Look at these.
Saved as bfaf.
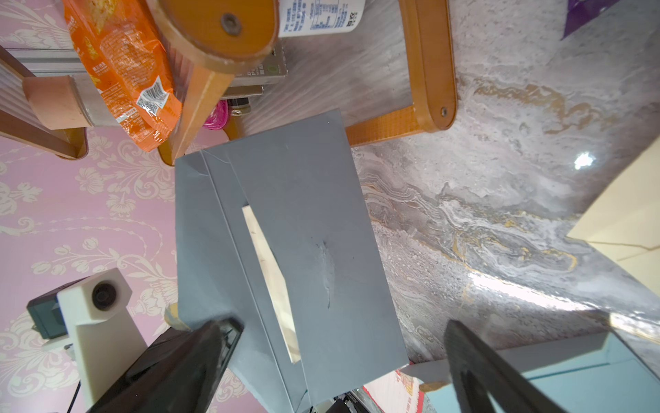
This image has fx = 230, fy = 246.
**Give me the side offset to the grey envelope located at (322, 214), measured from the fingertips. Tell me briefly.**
7 mm to the left.

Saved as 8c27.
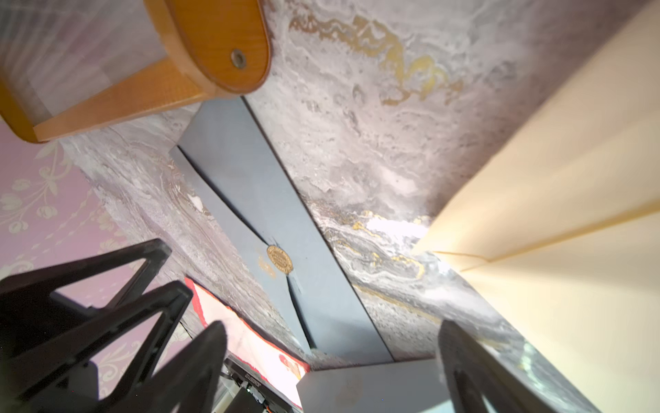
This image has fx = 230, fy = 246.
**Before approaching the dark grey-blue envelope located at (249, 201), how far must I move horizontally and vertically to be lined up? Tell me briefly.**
61 mm to the left and 12 mm up.

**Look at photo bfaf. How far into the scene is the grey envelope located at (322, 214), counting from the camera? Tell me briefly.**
Roughly 171 mm from the viewpoint.

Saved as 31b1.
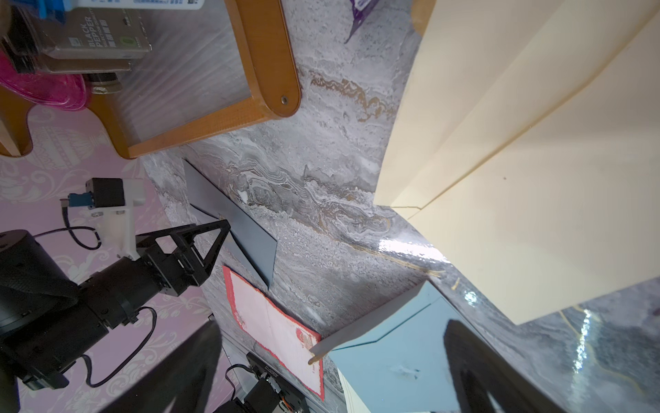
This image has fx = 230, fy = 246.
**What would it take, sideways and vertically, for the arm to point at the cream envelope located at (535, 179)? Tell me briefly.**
Translate 106 mm to the right and 44 mm up.

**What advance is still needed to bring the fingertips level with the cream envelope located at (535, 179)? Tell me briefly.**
About 51 mm along the axis.

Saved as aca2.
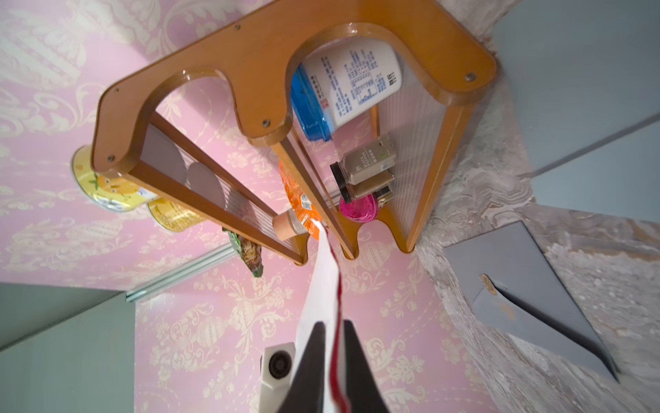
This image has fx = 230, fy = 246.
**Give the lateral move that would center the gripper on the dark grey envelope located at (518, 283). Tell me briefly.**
Roughly 177 mm to the right.

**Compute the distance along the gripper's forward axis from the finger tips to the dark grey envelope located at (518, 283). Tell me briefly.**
About 104 mm along the axis.

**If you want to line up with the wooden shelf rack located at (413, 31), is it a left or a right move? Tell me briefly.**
Right, that's it.

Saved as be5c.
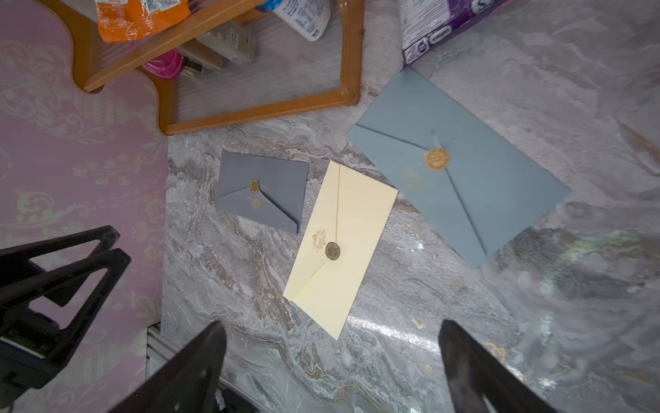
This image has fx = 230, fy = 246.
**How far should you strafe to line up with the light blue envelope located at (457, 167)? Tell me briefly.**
Maybe 142 mm to the right.

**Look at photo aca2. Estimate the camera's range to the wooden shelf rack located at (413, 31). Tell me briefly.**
Looks like 173 mm.

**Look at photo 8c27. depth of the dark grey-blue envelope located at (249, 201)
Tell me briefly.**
171 mm from the camera.

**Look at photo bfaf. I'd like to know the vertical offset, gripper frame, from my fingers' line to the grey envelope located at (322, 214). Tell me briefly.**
Shift 4 mm up to line up.

